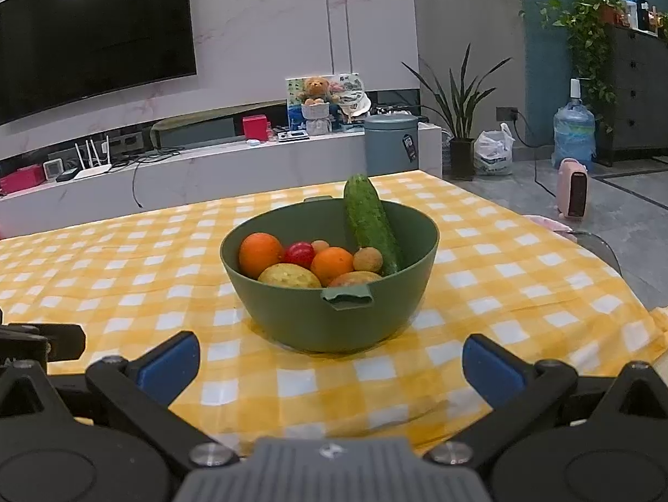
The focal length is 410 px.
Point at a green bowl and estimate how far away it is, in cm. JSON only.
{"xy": [338, 324], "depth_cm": 30.1}
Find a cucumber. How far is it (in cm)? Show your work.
Location: (370, 223)
Endpoints: (353, 232), (387, 219)
Apparent span = √((387 - 353)² + (232 - 219)²) = 36 px
Actual span ≈ 3.5 cm
Distance from the camera = focal length × actual span / apparent span = 410 × 3.5 / 36 = 39.9 cm
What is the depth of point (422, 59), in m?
2.141
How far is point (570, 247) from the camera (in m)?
0.462
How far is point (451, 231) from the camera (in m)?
0.545
